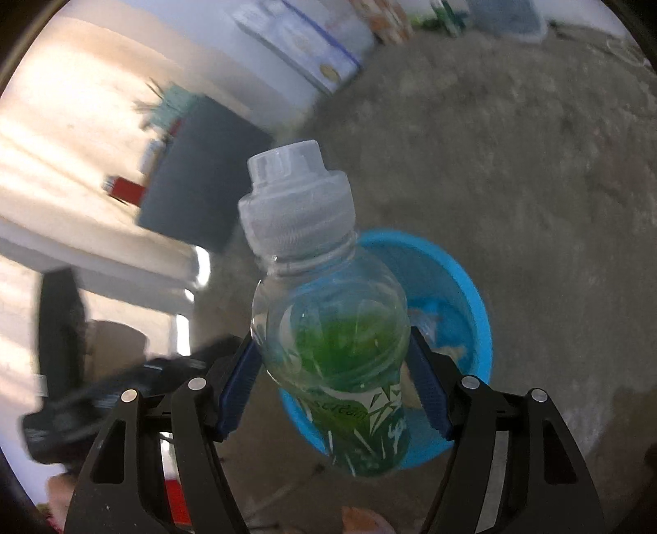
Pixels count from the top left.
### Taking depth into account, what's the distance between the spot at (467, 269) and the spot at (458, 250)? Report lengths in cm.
3.9 cm

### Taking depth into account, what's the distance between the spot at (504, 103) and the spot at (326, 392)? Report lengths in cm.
66.1 cm

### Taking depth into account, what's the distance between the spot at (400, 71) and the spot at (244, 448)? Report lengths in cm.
131.7 cm

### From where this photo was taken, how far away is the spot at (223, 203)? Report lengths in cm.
87.6 cm

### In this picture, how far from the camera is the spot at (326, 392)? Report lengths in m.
0.086 m

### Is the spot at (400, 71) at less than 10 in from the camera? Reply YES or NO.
NO

